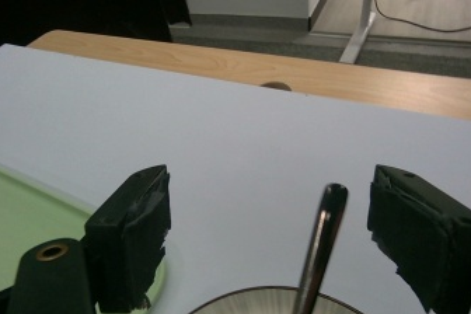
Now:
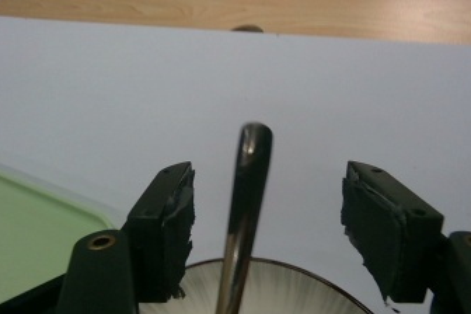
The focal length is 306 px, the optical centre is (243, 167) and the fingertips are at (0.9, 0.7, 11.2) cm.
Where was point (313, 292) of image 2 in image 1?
out of view
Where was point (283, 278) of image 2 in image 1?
[320, 306]
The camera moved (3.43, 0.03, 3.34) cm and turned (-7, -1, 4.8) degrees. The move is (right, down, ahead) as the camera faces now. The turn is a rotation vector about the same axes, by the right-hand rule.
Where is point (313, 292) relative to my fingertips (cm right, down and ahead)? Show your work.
Match in image 1: out of view, so can't triangulate
Estimated depth ≈ 14.9 cm
Right of the camera = (x - centre x) * depth / focal length = (313 - 243) * 14.9 / 306 = 3.4 cm
Down from the camera = (y - centre y) * depth / focal length = (292 - 167) * 14.9 / 306 = 6.1 cm
From the fingertips = (right, down, depth) - fingertips = (3.4, 6.1, 14.9) - (0.9, 0.7, 11.2) = (2.5, 5.4, 3.7) cm
Would the fingertips close on that exact spot? no
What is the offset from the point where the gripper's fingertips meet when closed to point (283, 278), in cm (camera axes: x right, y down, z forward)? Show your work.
Match in image 1: (320, 306)
Lens distortion: small
With the camera's turn undone = (320, 306) rotated by (7, 1, -4.8) degrees = (332, 257)
Shift in x = 332 - 283 = 49 px
Pixels from centre = 332 - 243 = 89 px
Depth = (focal length * move right - pixels from centre * move ahead) / shift = (306 * 3.43 - 89 * 3.34) / 49 = (1049.58 - 297.26) / 49 = 752.32 / 49 = 15.4 cm
Right of the camera = (x - centre x) * depth / focal length = (283 - 243) * 15.4 / 306 = 2.0 cm
Down from the camera = (y - centre y) * depth / focal length = (278 - 167) * 15.4 / 306 = 5.6 cm
From the fingertips = (right, down, depth) - fingertips = (2.0, 5.6, 15.4) - (0.9, 0.7, 11.2) = (1.1, 4.9, 4.2) cm
Would the fingertips close on that exact spot? no
